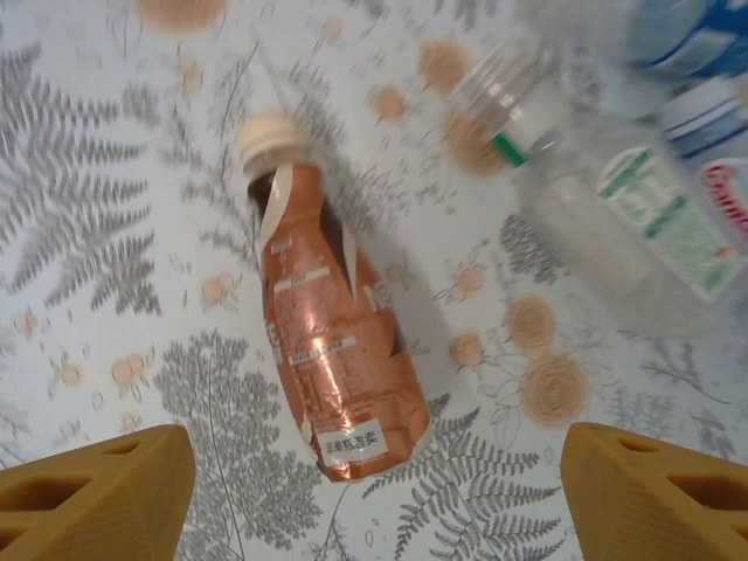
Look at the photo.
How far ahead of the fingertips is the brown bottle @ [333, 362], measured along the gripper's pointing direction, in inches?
The brown bottle @ [333, 362] is 3 in ahead.

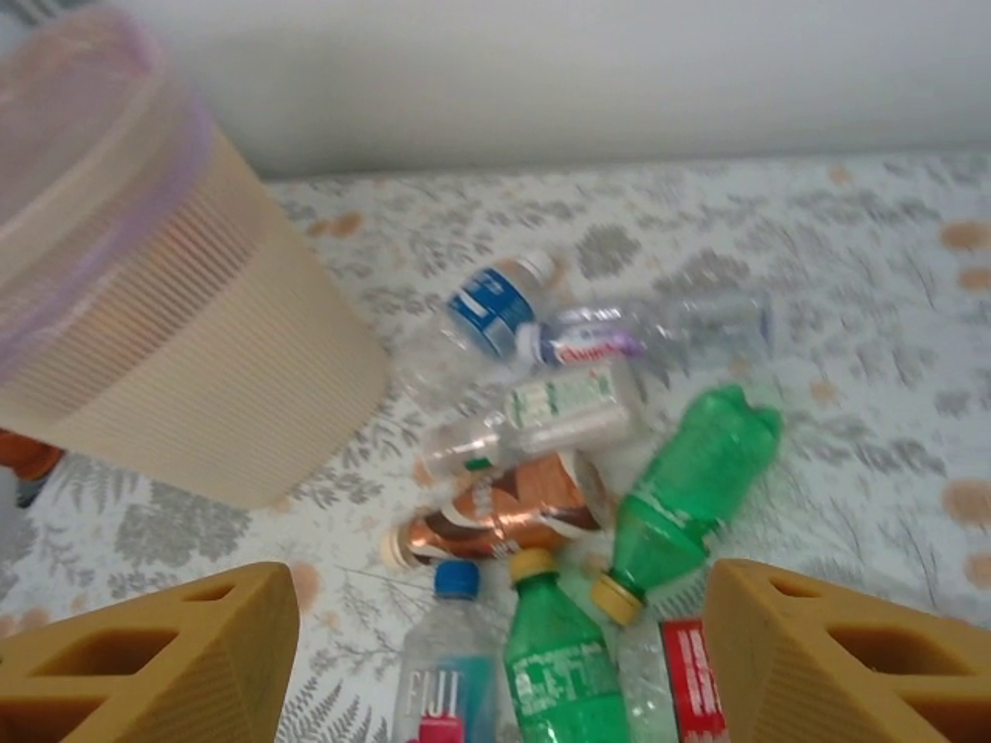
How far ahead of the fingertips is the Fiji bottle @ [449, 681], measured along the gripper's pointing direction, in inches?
The Fiji bottle @ [449, 681] is 7 in ahead.

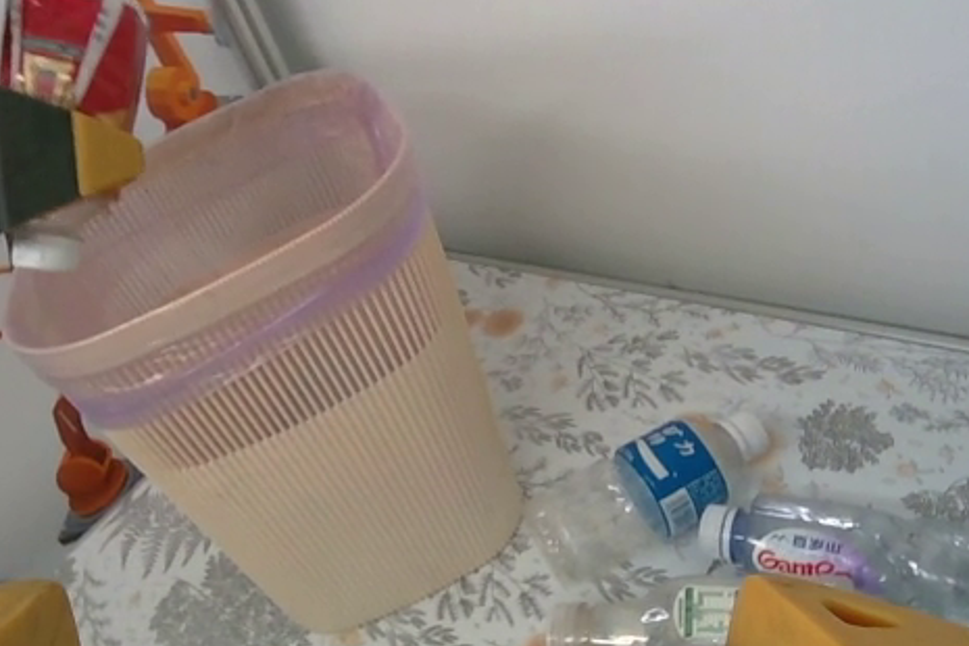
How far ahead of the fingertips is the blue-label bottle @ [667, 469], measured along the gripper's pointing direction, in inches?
The blue-label bottle @ [667, 469] is 14 in ahead.

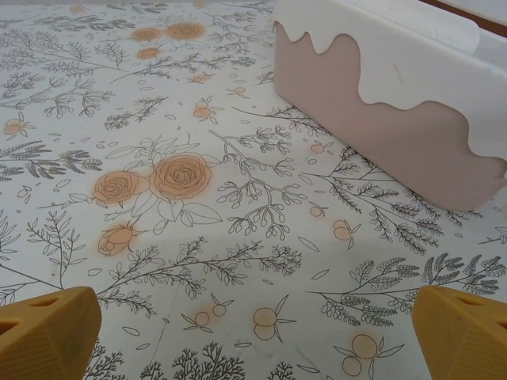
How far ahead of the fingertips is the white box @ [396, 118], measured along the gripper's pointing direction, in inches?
The white box @ [396, 118] is 4 in ahead.

